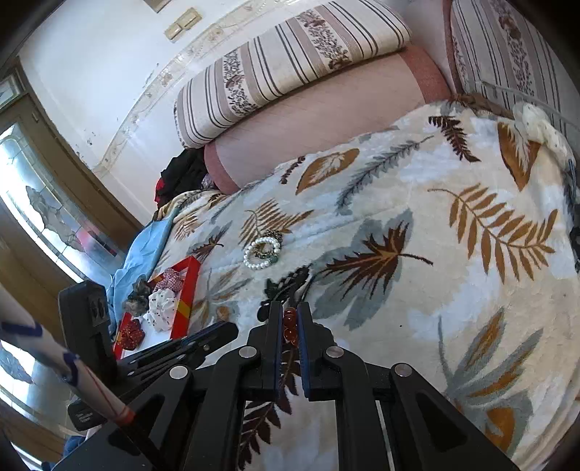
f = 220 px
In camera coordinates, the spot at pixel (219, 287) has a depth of 36.8 cm.
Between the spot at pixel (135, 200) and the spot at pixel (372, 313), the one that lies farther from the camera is the spot at pixel (135, 200).
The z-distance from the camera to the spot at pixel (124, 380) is 10.9 cm.
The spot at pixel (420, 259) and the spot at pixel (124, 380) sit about 28.9 cm from each other.
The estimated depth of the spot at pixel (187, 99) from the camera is 55.9 cm.
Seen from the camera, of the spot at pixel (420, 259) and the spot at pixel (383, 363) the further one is the spot at pixel (420, 259).
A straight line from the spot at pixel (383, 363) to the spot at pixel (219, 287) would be 28.8 cm long.
